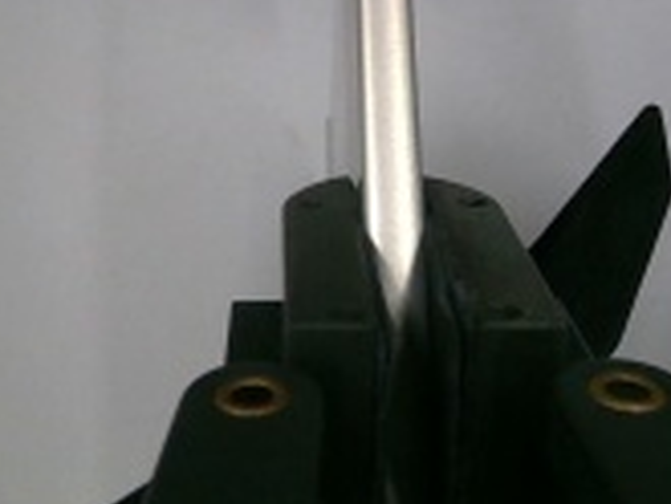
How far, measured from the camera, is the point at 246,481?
0.062 meters

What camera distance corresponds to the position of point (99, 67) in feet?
0.989

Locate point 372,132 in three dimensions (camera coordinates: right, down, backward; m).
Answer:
(0.004, -0.014, -0.100)

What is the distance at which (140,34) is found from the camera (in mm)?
304

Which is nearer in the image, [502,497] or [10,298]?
[502,497]

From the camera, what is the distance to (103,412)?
26.7cm

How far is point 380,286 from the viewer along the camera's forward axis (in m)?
0.093

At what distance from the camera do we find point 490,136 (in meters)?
0.285

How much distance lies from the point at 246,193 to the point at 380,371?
21.0cm

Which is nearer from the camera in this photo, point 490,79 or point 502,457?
point 502,457

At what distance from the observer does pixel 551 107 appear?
28.6cm

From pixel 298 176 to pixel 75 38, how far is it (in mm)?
98

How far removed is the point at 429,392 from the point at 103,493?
7.68 inches

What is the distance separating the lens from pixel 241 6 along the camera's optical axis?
11.99 inches

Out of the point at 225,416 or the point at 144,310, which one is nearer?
the point at 225,416

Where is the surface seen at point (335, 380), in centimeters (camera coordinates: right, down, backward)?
(0.0, 1.1, -7.9)

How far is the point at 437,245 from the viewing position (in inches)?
3.66

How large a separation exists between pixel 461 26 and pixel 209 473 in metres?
0.257

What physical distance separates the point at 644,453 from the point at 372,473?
25mm

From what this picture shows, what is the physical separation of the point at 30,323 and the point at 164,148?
0.070 m

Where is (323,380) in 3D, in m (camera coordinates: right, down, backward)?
(-0.001, 0.011, -0.079)
